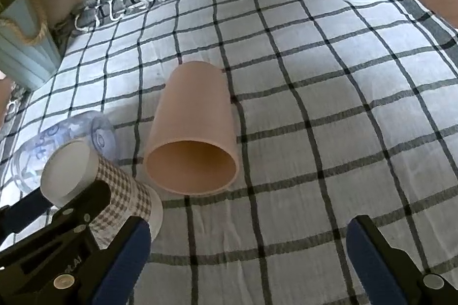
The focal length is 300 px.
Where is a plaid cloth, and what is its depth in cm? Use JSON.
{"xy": [376, 110], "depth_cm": 26.6}
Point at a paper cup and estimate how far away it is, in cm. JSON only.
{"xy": [187, 108], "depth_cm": 22.6}
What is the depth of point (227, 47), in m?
0.367
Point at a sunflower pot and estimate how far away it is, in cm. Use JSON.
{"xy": [17, 44], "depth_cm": 36.7}
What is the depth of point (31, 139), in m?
0.261
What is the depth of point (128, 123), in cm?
32.9
